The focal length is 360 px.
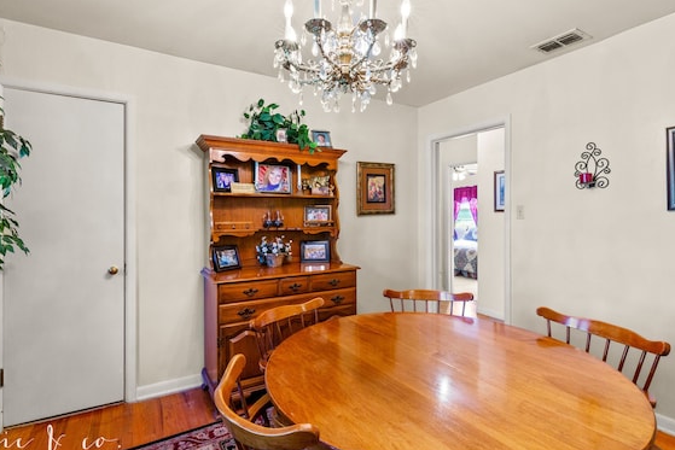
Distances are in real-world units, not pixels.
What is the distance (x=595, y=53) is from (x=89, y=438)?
4119mm

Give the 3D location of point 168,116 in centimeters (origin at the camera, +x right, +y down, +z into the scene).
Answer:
(-127, -82, 267)

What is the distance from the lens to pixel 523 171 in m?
2.96

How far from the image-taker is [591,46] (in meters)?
2.52

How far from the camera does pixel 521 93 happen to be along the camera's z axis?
117 inches

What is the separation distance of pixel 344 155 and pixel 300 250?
104 centimetres

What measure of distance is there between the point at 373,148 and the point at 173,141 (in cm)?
189

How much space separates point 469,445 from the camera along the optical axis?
0.94 meters

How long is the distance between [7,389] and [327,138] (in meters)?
2.87

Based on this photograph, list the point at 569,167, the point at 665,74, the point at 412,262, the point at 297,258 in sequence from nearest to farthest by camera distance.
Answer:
the point at 665,74, the point at 569,167, the point at 297,258, the point at 412,262

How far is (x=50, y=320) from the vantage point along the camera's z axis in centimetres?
235

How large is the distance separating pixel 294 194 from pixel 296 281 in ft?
2.35

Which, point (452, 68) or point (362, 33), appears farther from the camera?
point (452, 68)

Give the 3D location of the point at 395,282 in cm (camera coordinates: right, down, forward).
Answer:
(61, 61, 381)

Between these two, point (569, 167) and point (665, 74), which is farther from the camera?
point (569, 167)

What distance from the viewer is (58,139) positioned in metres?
2.34

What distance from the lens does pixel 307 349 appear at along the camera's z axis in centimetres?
158

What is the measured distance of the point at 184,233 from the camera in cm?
275

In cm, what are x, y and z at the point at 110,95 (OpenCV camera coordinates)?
(-159, -90, 247)

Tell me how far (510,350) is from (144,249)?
242 cm

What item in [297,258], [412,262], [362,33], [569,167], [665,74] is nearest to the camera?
[362,33]

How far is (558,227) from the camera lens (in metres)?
2.74

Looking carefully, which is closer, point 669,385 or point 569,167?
point 669,385
